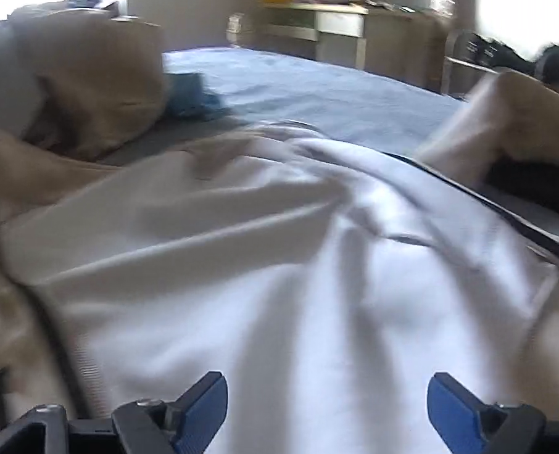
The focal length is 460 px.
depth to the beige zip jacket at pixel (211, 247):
345 mm
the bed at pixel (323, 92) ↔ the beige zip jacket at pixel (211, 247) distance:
622 mm
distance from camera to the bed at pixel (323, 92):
883 mm
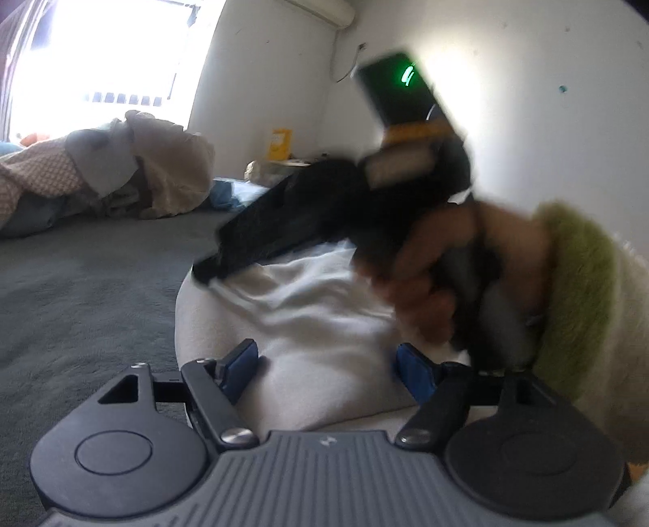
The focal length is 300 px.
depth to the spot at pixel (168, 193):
536 mm
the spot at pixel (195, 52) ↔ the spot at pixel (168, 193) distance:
2283 mm
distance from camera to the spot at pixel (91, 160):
391 mm
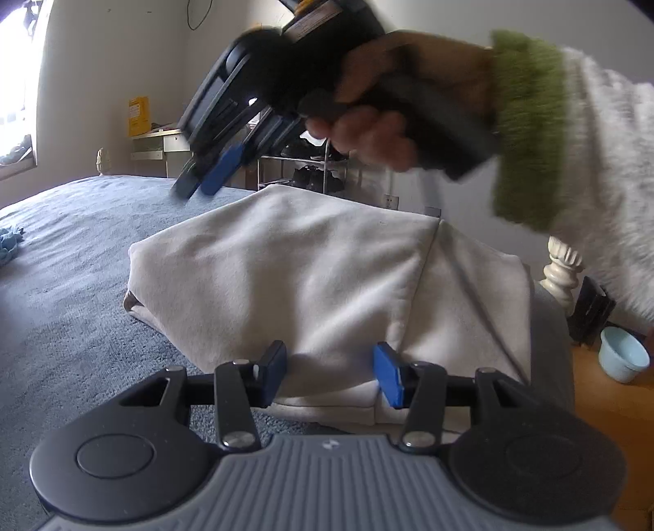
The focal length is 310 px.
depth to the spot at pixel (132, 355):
166 mm
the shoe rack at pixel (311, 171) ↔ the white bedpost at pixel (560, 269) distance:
1289 mm
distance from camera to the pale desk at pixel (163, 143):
1525 mm
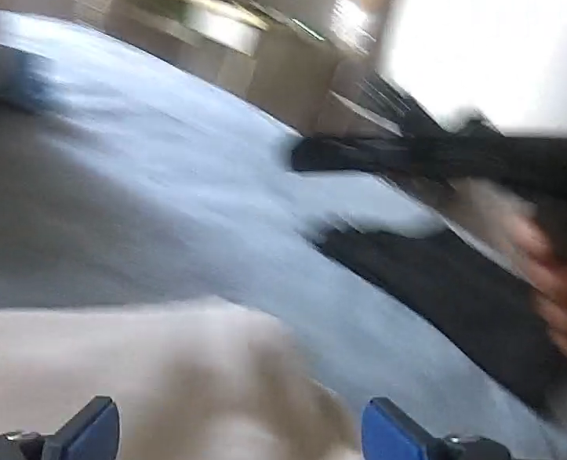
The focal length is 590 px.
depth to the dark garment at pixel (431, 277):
560 mm
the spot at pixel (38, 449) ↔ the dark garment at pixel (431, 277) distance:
501 mm
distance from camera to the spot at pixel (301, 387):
308 mm
